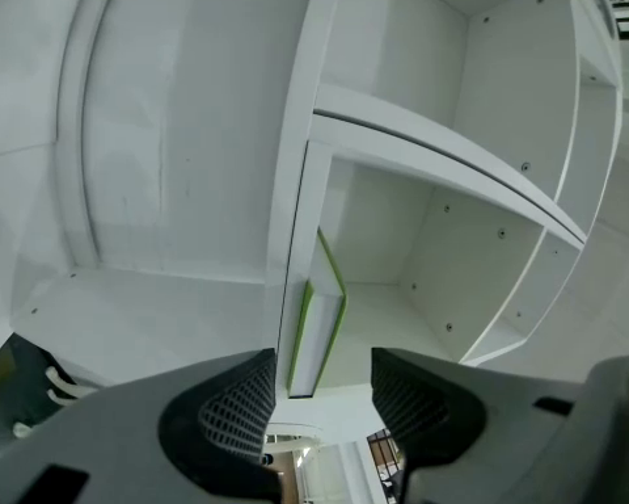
Query: How far does the spot at pixel (x=203, y=145) lie from the point of view of this shot?
Result: about 29.4 centimeters
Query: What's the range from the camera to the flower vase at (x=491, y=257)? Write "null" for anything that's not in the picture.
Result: null
Query: Estimate the camera's range to the spot at pixel (x=254, y=97).
Result: about 27.1 centimeters
Query: Camera-to-book at (x=317, y=324) range? Write "null" for anything that's not in the picture.
Result: about 15.2 centimeters
